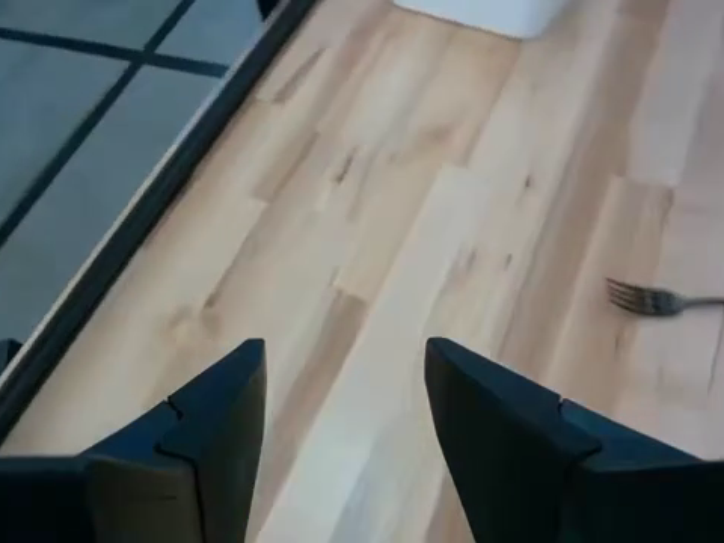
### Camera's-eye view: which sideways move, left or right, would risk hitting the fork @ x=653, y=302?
right

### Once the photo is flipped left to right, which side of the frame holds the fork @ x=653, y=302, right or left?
left

